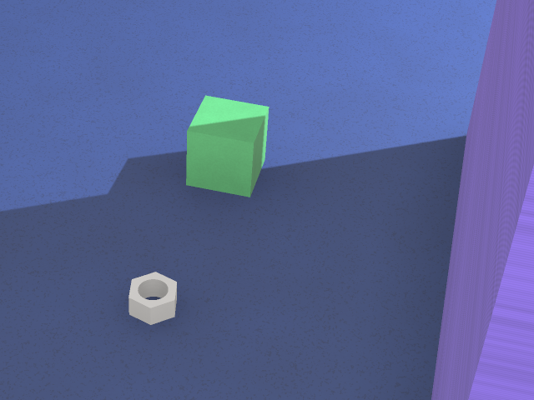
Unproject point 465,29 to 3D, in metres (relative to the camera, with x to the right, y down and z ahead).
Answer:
(0.125, -0.108, 0.650)

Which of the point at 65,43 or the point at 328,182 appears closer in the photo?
the point at 328,182

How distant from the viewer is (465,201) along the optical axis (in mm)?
440

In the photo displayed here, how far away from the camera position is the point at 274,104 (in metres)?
0.57

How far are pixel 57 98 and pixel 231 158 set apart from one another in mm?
124

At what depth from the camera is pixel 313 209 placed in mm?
498

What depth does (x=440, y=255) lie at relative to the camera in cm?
47.7

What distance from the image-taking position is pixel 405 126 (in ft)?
1.84

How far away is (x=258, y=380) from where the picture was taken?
41.0 centimetres

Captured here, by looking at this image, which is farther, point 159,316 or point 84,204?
point 84,204

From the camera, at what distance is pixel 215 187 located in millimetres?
504

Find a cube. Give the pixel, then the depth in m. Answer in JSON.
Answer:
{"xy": [226, 146], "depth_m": 0.487}

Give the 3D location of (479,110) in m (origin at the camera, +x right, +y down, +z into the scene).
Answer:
(0.097, -0.041, 0.468)

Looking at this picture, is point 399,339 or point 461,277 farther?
point 399,339

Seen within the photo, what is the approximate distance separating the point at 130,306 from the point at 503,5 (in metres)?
0.20

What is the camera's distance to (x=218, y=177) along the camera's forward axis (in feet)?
1.64

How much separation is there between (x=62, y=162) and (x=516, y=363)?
325mm

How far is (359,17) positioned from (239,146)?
204mm
